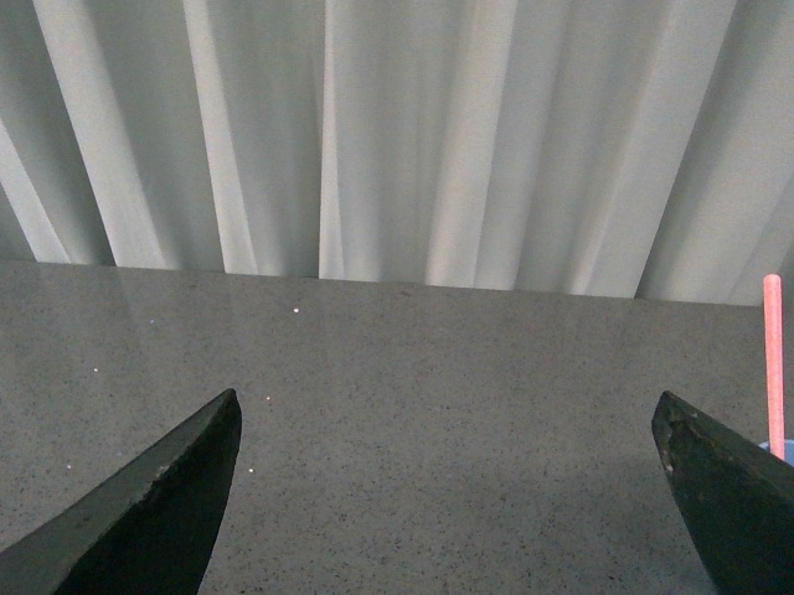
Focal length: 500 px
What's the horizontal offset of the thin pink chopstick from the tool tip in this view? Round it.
right: 0.23 meters

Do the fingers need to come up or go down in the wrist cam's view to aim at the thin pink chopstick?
down

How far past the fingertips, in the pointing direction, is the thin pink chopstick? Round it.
0.15 meters

